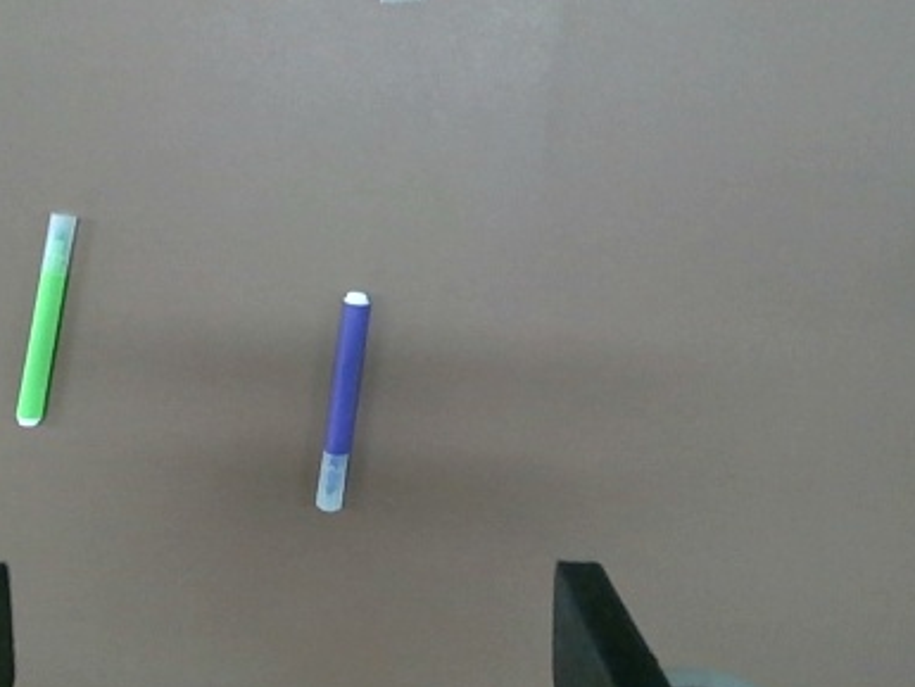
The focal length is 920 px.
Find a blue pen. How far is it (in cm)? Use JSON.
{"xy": [352, 314], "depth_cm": 53.9}
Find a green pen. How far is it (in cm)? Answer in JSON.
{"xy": [62, 224], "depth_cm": 55.3}
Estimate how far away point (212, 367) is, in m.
0.557
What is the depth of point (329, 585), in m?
0.564
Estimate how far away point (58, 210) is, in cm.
55.6
